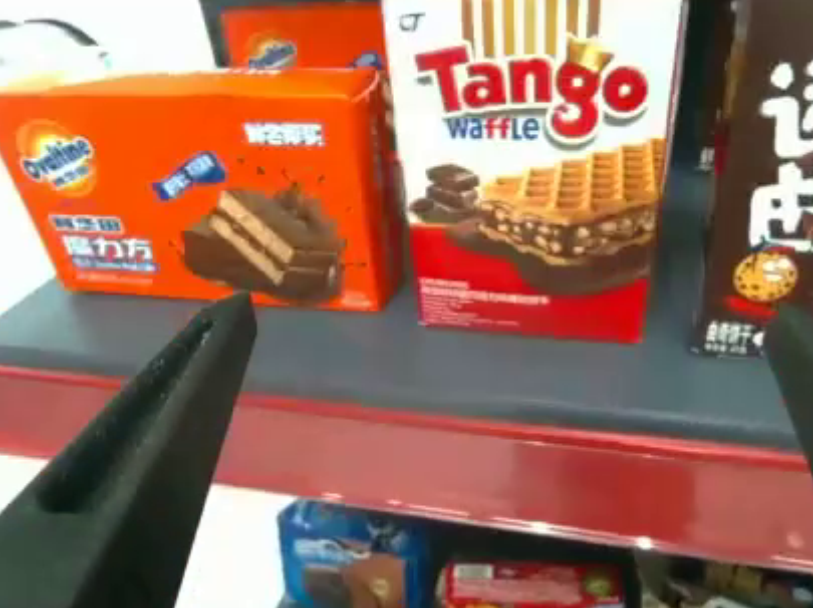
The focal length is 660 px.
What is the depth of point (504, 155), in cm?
24.2
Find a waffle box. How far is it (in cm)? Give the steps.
Pixel: (532, 161)
Endpoints: (404, 166), (665, 166)
Size in pixels = 665 - 404 = 261 px
True size ~ 9.6 cm
Depth = focal length * true size / size in pixels = 660 * 9.6 / 261 = 24.3 cm
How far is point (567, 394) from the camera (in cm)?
25.5
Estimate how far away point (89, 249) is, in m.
0.33
